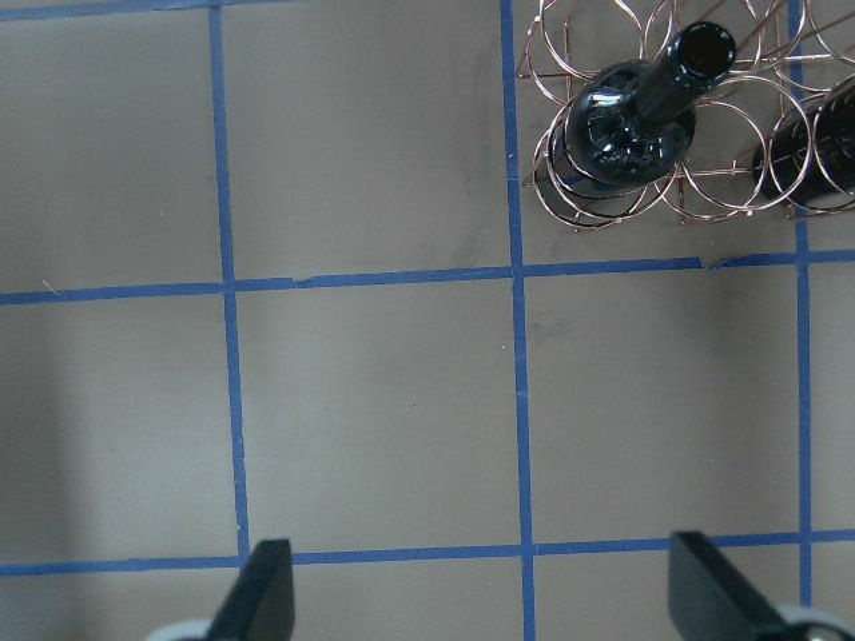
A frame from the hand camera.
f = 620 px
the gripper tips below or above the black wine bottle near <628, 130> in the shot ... below
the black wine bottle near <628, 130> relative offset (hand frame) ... right by 9.6 centimeters / up by 14.6 centimeters / forward by 19.1 centimeters
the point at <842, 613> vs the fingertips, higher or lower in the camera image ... lower
